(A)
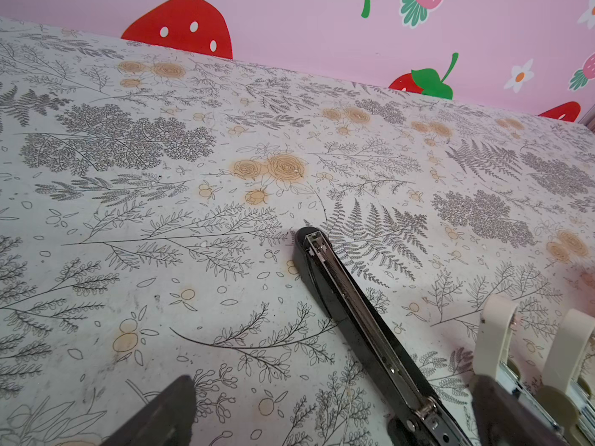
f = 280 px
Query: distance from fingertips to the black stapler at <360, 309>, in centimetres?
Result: I'd put it at 10.4 cm.
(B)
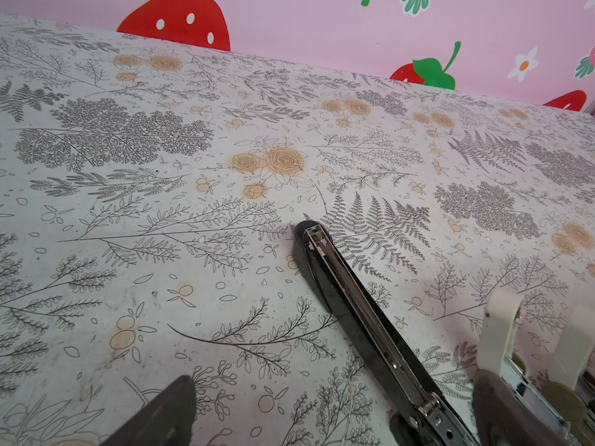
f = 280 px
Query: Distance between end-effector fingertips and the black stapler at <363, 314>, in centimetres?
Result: The black stapler at <363, 314> is 9.7 cm away.
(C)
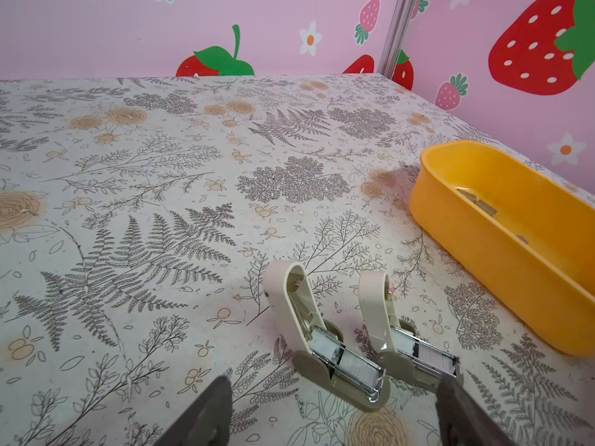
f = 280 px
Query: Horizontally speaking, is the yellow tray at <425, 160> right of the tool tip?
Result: yes
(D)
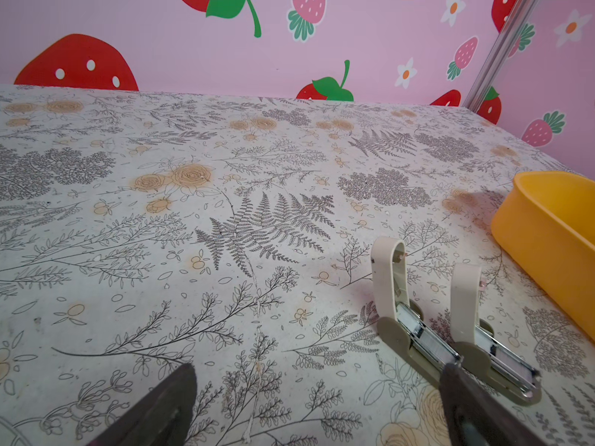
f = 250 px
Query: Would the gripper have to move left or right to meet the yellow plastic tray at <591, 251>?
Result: Right for the yellow plastic tray at <591, 251>.
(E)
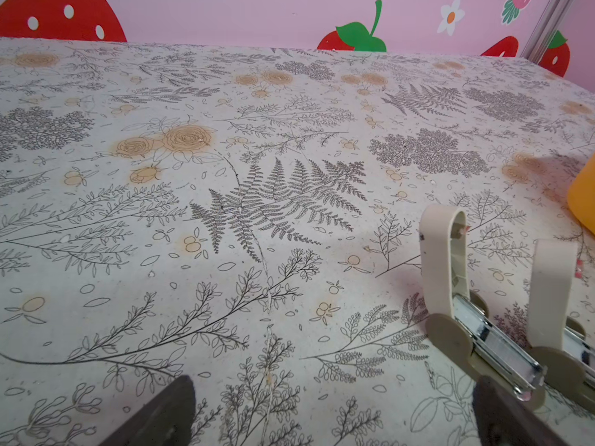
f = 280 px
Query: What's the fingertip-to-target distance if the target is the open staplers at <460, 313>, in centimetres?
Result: Looks like 9.4 cm.
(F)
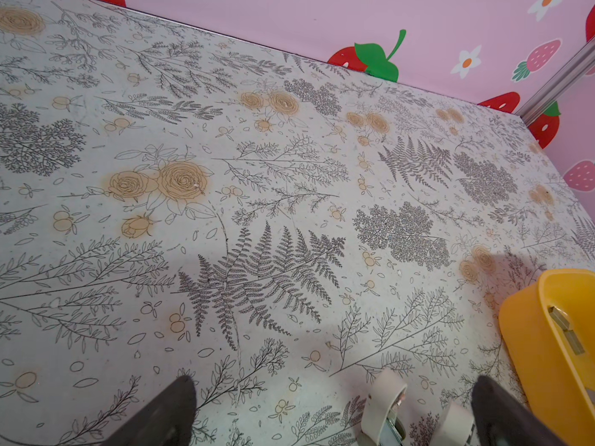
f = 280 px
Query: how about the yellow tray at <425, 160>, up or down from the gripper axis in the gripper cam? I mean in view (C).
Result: Move up in the image.
